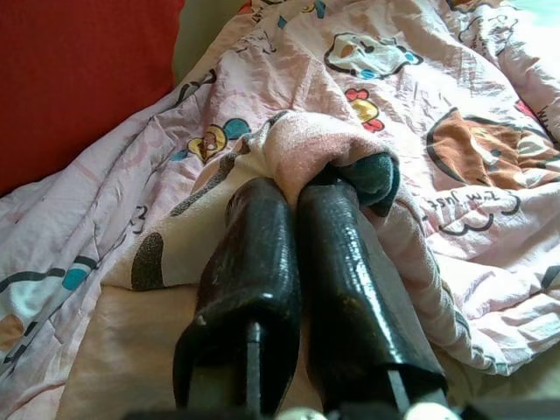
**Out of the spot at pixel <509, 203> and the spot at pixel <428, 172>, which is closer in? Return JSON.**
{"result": "spot at pixel <509, 203>"}

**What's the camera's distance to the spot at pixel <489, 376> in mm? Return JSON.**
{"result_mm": 345}

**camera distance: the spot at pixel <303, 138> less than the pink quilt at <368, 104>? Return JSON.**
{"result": true}

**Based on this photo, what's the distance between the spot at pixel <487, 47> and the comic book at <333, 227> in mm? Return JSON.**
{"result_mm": null}

